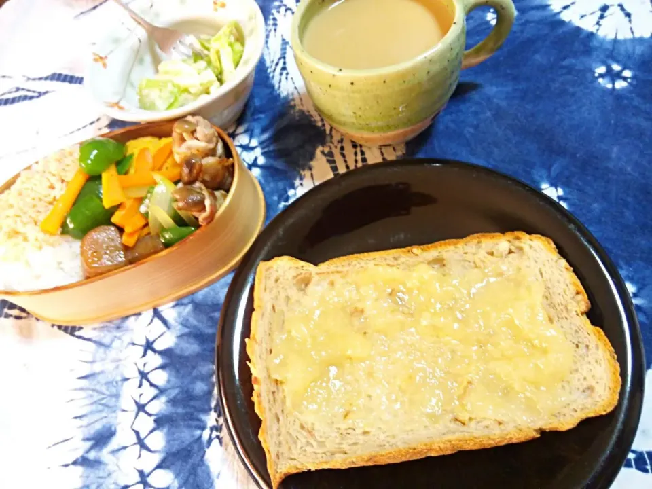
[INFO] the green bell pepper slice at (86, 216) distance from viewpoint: 34 centimeters
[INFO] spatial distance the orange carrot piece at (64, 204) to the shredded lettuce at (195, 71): 12 centimeters
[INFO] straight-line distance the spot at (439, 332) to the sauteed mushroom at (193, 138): 17 centimeters
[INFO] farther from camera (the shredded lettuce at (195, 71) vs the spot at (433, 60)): the shredded lettuce at (195, 71)
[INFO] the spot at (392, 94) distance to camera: 32 centimeters
